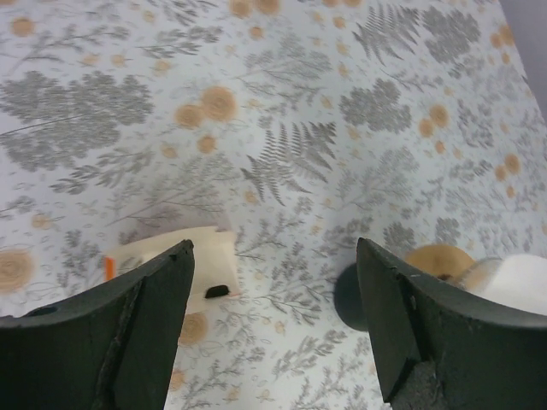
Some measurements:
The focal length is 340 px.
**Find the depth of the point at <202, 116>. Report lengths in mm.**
Approximately 404 millimeters

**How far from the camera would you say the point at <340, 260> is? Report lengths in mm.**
Approximately 447 millimeters

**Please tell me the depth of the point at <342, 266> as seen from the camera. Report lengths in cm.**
Approximately 44.7 centimeters

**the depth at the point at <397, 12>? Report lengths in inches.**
Approximately 21.5 inches

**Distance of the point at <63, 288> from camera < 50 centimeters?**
Yes

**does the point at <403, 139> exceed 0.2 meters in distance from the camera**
Yes

